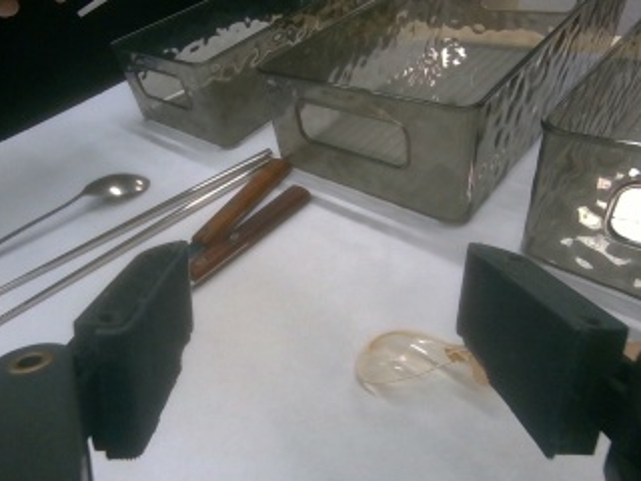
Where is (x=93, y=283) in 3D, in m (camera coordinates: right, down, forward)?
(-0.147, 0.028, 0.271)

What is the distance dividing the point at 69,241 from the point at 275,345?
0.193 meters

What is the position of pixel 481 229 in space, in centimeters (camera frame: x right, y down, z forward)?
(9.2, -0.6, 25.8)

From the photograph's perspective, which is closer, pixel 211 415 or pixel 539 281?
pixel 539 281

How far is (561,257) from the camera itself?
0.221 meters

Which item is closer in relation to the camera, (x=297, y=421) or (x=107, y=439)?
(x=107, y=439)

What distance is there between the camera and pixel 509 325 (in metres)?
0.087

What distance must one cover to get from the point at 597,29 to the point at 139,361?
0.379 meters

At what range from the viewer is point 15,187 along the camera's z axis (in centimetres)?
37.7

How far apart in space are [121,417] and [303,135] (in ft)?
0.826

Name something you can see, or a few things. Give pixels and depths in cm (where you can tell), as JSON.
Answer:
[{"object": "metal spoon", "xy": [103, 185], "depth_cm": 33.6}, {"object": "small clear plastic spoon", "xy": [411, 365]}]

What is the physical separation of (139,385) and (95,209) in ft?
1.017

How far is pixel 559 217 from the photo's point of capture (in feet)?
0.686

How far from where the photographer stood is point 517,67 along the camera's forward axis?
234 millimetres

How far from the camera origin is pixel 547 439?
78mm

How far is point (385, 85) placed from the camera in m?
0.405

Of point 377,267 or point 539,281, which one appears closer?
point 539,281

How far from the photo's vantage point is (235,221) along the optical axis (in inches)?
11.22
